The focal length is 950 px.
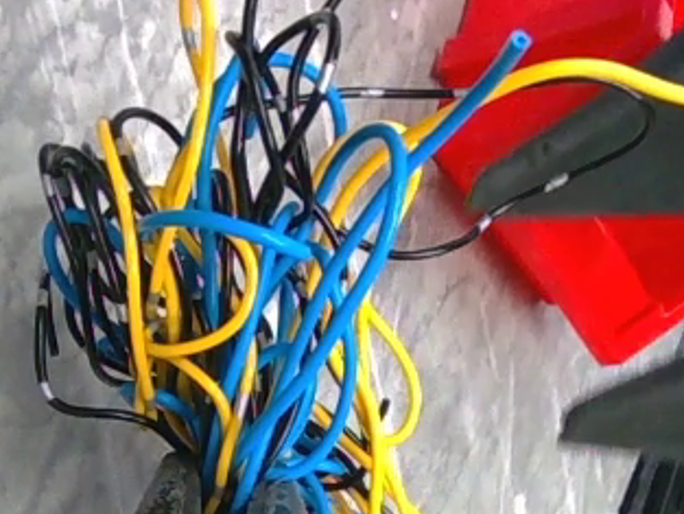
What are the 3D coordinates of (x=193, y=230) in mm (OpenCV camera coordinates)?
(-20, -3, 128)

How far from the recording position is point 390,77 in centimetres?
31.1

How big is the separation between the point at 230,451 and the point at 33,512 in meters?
0.07

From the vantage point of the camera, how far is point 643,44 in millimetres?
289

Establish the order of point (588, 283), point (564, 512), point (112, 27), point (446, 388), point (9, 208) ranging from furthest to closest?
point (564, 512) → point (588, 283) → point (446, 388) → point (112, 27) → point (9, 208)

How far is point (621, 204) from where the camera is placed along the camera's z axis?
24.8 cm

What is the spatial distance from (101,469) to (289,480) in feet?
0.26

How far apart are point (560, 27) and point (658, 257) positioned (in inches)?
4.73

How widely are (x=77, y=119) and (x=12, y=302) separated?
4.4cm

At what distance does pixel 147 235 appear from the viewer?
13.2 cm

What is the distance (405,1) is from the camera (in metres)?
0.33

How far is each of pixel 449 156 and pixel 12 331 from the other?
0.19m

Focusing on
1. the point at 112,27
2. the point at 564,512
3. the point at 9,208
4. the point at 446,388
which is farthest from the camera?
the point at 564,512

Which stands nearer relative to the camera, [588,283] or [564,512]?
[588,283]

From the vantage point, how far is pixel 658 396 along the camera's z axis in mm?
183

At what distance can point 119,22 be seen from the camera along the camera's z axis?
8.50 inches

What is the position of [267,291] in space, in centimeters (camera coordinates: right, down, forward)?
(-1.0, 0.5, 12.7)

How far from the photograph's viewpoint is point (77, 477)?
187mm

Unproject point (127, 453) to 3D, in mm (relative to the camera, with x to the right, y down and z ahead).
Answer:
(-47, 43, 199)

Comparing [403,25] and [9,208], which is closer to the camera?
[9,208]

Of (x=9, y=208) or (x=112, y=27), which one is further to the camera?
(x=112, y=27)

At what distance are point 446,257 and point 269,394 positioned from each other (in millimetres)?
207

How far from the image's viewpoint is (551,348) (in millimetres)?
392
